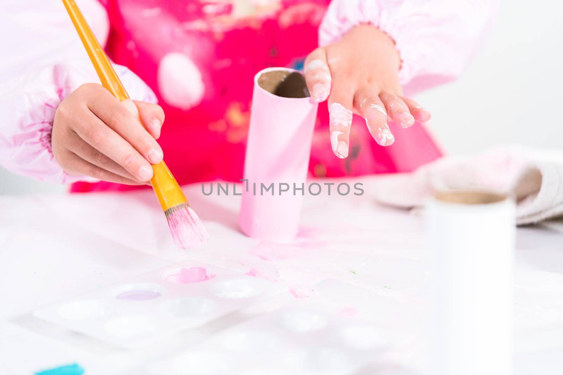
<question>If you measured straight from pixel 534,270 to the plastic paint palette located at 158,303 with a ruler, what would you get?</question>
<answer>0.266 m</answer>
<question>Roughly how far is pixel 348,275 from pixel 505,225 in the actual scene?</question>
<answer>0.186 m</answer>
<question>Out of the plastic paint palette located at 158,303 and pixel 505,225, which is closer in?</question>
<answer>Pixel 505,225</answer>
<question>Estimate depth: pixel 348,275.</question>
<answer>0.603 m</answer>
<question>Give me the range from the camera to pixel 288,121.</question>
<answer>0.643 m</answer>
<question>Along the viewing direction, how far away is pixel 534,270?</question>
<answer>0.611 m</answer>
